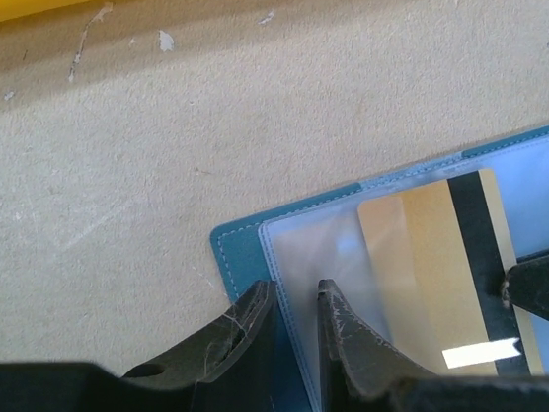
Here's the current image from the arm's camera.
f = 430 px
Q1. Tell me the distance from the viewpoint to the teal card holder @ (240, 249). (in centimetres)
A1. 15.4 centimetres

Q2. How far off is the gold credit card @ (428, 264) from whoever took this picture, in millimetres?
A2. 152 millimetres

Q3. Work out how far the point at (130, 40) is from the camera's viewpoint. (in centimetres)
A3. 15.1 centimetres

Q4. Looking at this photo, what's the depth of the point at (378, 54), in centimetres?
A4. 15.9 centimetres

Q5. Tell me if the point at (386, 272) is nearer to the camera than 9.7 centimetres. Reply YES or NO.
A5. NO

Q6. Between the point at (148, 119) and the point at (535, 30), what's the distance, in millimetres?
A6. 157 millimetres

